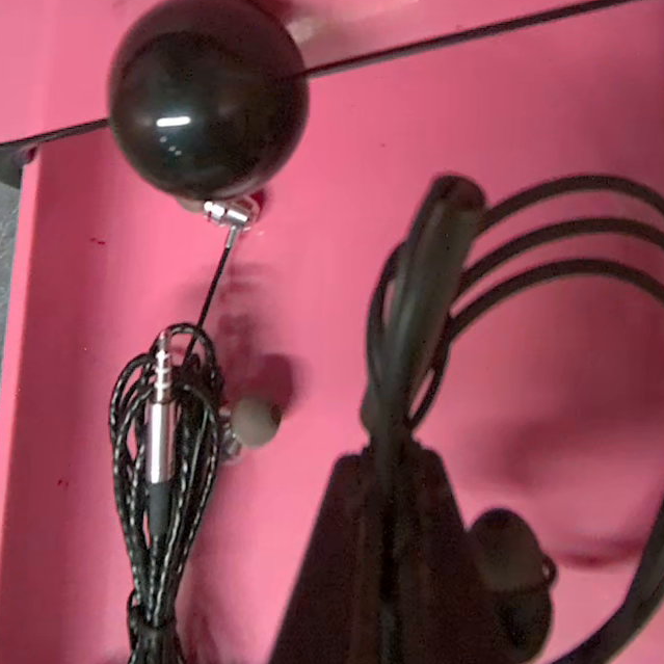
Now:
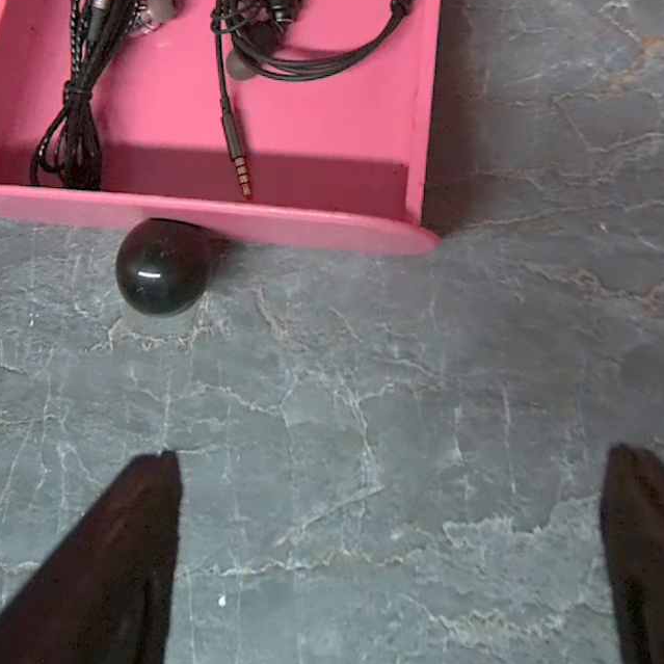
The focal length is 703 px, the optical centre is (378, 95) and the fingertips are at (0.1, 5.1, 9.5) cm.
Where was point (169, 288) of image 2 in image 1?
out of view
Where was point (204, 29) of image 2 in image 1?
[331, 438]
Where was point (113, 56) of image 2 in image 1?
[193, 540]
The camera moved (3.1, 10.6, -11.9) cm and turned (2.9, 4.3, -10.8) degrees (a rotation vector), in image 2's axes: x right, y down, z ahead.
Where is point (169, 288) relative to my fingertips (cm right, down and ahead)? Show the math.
In image 1: out of view, so can't triangulate
Estimated depth ≈ 22.1 cm
Right of the camera ≈ -6.6 cm
Down from the camera ≈ 5.7 cm
From the fingertips = (right, down, depth) − fingertips = (-6.6, 5.7, 22.1) − (0.1, 5.1, 9.5) = (-6.7, 0.6, 12.6) cm
Between the fingers? no
